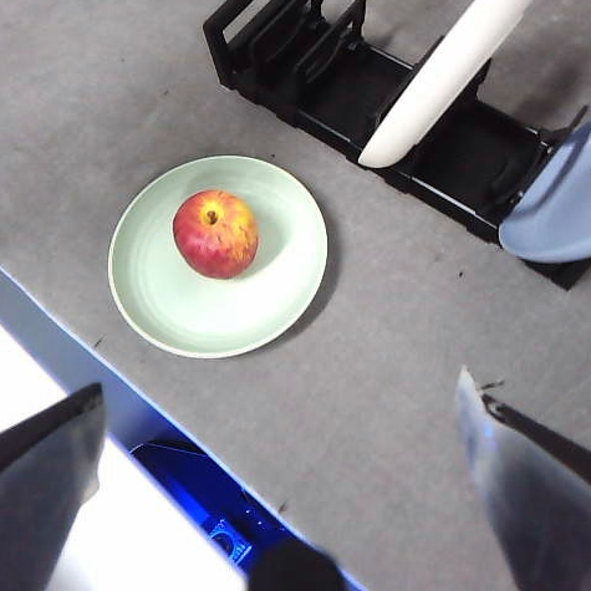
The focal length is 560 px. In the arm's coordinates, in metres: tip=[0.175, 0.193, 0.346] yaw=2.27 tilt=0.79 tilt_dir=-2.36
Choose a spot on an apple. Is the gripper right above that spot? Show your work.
Apple: pixel (217, 235)
Going straight down, the gripper lands at: (319, 498)
Gap right in the picture ≈ -0.079 m
Gap up in the picture ≈ 0.197 m
Picture right, in the arm's axes = (cos(yaw), sin(yaw)) = (cos(2.27), sin(2.27)) = (-0.644, 0.765)
Picture up, in the arm's axes = (-sin(yaw), cos(yaw)) = (-0.765, -0.644)
Move = gap right × picture right + gap up × picture up = -0.079 × (-0.644, 0.765) + 0.197 × (-0.765, -0.644) = (-0.100, -0.187) m
Target = tip + move = (0.175, 0.193) + (-0.100, -0.187) = (0.075, 0.006) m
Length of the move = √((-0.100)² + (-0.187)²) = 0.212 m
Lined up (within 0.02 m)? 0.212 ≥ 0.02, so no
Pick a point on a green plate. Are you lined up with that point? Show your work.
Green plate: pixel (192, 314)
Going straight down, the gripper lands at: (319, 498)
Gap right in the picture ≈ -0.111 m
Gap up in the picture ≈ 0.155 m
Picture right, in the arm's axes = (cos(yaw), sin(yaw)) = (cos(2.27), sin(2.27)) = (-0.644, 0.765)
Picture up, in the arm's axes = (-sin(yaw), cos(yaw)) = (-0.765, -0.644)
Move = gap right × picture right + gap up × picture up = -0.111 × (-0.644, 0.765) + 0.155 × (-0.765, -0.644) = (-0.047, -0.185) m
Target = tip + move = (0.175, 0.193) + (-0.047, -0.185) = (0.128, 0.008) m
Length of the move = √((-0.047)² + (-0.185)²) = 0.191 m
Lined up (within 0.02 m)? 0.191 ≥ 0.02, so no
